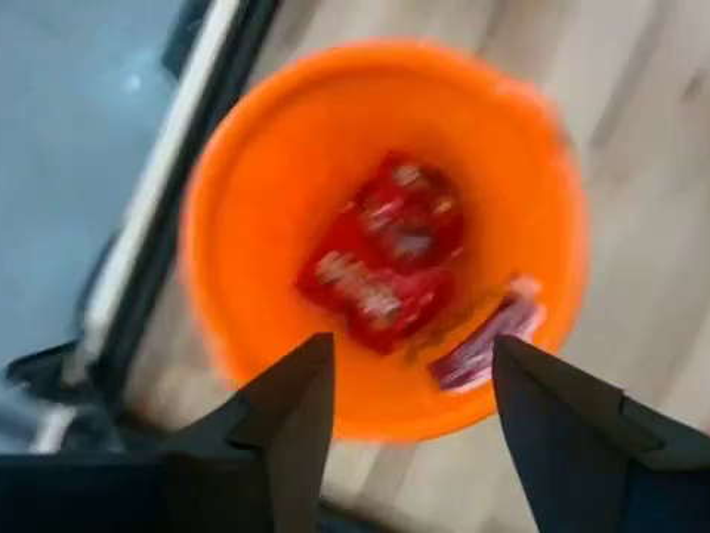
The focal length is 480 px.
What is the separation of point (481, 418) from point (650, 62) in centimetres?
27.2

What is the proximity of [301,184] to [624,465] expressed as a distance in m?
0.223

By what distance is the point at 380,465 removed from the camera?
0.341 meters

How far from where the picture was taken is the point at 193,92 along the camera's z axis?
31.8 centimetres

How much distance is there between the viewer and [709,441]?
0.060 metres

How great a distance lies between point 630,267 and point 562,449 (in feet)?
0.971

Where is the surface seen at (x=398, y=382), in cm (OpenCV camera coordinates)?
(2.2, 5.8, 23.8)

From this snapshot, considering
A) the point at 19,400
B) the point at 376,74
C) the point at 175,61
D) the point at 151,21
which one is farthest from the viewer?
the point at 19,400

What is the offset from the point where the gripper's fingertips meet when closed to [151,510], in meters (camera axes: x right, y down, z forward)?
(-0.030, -0.002, -0.073)

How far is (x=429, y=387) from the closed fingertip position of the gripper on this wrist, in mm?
125

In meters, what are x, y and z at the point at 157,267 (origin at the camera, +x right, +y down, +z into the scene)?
(-0.135, 0.001, 0.333)

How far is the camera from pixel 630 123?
31.6cm

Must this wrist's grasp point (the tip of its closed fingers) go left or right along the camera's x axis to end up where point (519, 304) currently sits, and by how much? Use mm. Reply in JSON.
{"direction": "right", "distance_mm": 64}

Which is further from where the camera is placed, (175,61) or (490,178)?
(175,61)

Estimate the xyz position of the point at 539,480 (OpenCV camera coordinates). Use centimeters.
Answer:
(3.2, 3.8, 8.2)

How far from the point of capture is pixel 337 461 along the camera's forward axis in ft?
1.124

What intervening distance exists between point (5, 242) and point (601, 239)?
1.367m

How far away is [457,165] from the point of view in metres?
0.263

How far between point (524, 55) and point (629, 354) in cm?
21.8

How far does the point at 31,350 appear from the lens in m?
1.225

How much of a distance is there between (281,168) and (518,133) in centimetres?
11.1

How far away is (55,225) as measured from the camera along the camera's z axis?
3.934ft

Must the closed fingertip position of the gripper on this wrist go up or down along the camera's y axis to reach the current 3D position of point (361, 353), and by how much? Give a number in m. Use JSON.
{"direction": "down", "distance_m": 0.030}

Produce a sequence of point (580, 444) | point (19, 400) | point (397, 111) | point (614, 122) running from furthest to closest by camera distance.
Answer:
1. point (19, 400)
2. point (614, 122)
3. point (397, 111)
4. point (580, 444)

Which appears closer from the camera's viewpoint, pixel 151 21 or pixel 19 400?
pixel 151 21

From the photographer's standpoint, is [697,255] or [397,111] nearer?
[397,111]

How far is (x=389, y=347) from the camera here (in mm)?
278
